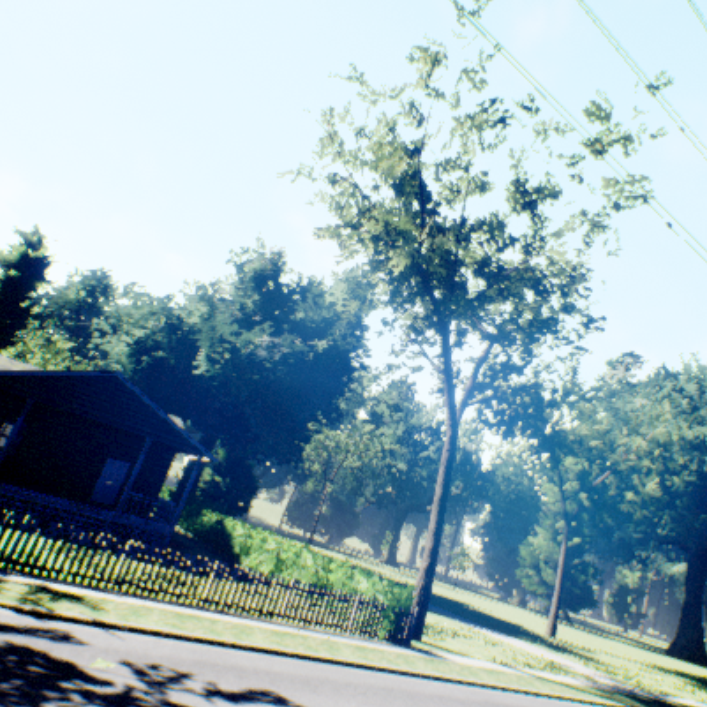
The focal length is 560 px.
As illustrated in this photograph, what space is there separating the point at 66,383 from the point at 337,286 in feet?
73.9

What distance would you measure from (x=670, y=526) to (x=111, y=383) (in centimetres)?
6467

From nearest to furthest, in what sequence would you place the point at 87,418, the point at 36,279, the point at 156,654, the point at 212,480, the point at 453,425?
the point at 156,654, the point at 453,425, the point at 87,418, the point at 212,480, the point at 36,279

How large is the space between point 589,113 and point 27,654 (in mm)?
20978

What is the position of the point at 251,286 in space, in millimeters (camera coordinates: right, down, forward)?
(-8542, -5881, 49502)

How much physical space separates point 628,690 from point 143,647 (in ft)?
73.8

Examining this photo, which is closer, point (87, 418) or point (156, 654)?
point (156, 654)

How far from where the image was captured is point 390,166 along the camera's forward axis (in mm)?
24813

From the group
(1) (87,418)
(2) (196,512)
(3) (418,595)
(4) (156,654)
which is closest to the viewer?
(4) (156,654)

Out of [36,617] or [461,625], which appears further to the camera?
[461,625]

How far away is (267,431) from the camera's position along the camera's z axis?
144 feet

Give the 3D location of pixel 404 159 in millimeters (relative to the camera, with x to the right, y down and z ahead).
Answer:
(2161, -7899, 22540)

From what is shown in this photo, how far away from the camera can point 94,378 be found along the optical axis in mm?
26155

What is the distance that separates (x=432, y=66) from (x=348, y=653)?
61.8ft

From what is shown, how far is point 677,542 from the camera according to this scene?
228 feet

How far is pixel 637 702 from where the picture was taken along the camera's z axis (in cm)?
2133

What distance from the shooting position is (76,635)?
11.1 metres

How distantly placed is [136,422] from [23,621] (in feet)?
53.6

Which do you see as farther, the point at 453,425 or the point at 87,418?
the point at 87,418

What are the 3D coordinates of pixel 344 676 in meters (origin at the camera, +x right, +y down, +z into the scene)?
(-0.13, 7.52, 13.49)

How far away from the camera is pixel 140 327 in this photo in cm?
4520

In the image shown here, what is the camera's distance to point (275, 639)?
14.8 meters

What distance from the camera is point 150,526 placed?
87.8 ft
